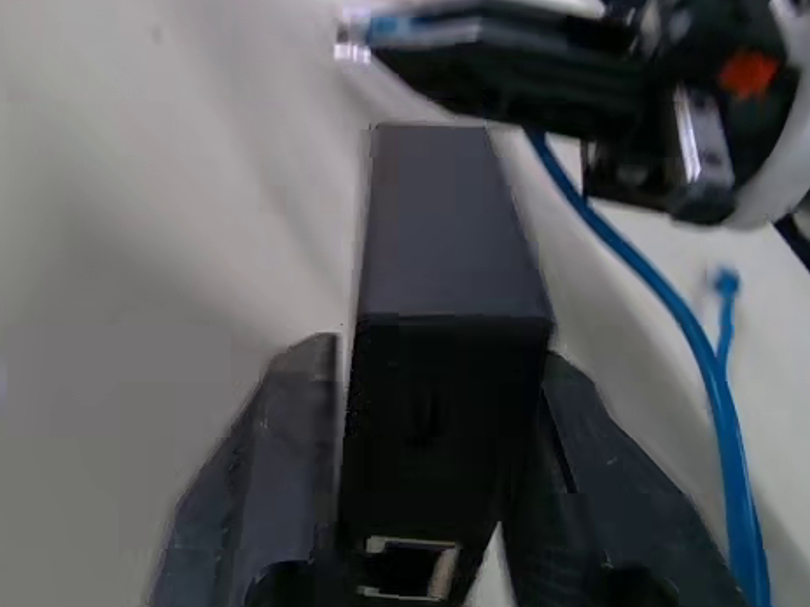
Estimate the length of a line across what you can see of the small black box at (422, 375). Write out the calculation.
Actual span ~ 2.0 cm
Edges: (350, 368), (540, 387)
Apparent span = sqrt((540 - 350)**2 + (387 - 368)**2) = 191 px
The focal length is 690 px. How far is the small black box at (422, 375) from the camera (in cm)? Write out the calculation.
Depth = focal length * actual span / apparent span = 690 * 2.0 / 191 = 7.2 cm
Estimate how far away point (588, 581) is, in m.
0.060
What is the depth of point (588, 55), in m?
0.171
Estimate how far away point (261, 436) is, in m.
0.072
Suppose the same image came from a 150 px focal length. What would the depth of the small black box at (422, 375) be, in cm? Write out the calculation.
Depth = focal length * actual span / apparent span = 150 * 2.0 / 191 = 1.6 cm
